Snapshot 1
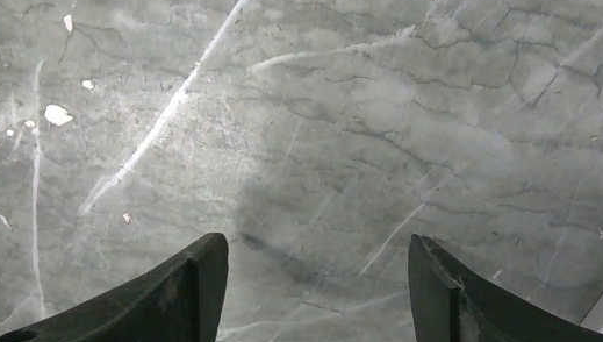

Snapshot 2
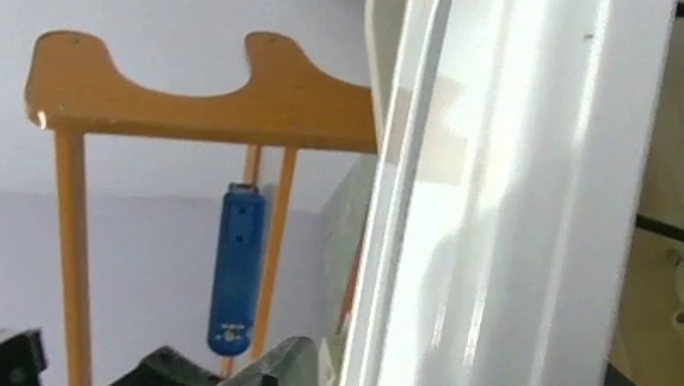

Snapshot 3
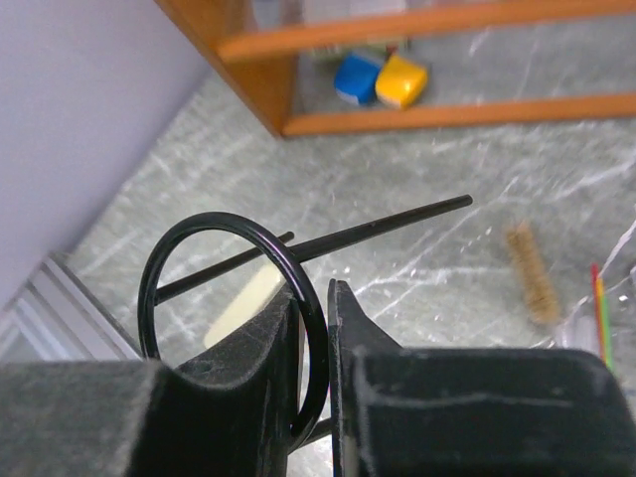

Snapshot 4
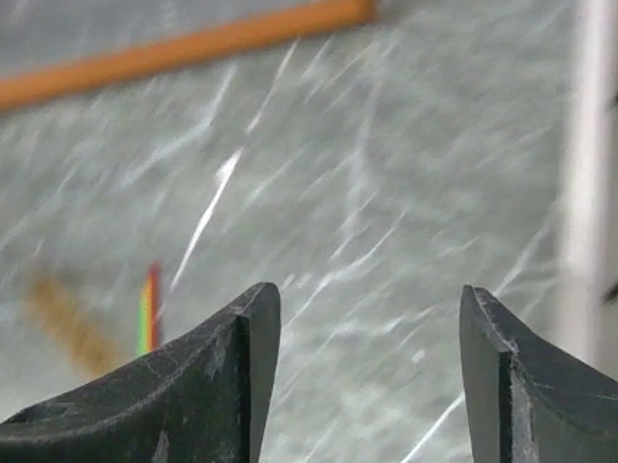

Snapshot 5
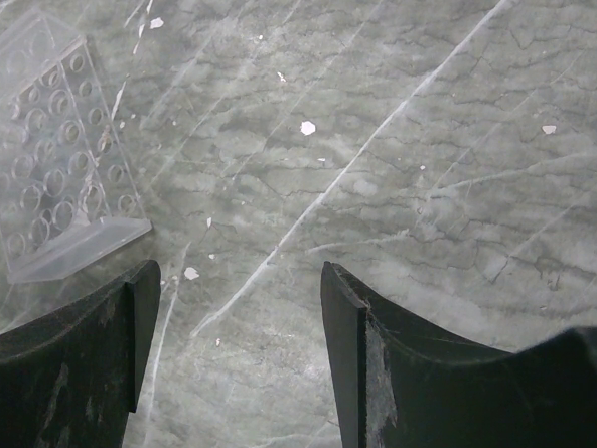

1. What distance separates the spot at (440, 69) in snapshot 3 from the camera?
46.4 centimetres.
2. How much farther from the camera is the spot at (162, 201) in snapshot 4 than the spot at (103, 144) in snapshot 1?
27.4 centimetres.
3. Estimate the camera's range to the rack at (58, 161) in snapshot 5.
25.5 centimetres.
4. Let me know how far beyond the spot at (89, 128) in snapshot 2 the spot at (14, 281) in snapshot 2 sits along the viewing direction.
51.7 centimetres.
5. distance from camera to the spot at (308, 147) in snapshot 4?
42.4 centimetres.
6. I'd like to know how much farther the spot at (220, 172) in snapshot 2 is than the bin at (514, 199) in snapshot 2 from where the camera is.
88.1 centimetres.
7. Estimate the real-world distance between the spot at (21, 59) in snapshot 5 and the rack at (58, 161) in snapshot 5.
8.0 centimetres.
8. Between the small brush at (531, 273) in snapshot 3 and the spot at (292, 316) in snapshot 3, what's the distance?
32.0 centimetres.
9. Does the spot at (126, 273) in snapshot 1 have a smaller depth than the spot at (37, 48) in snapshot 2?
Yep.
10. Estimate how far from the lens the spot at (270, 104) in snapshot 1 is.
14.6 centimetres.
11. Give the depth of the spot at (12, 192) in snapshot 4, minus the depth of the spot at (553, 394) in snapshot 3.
43.0 centimetres.
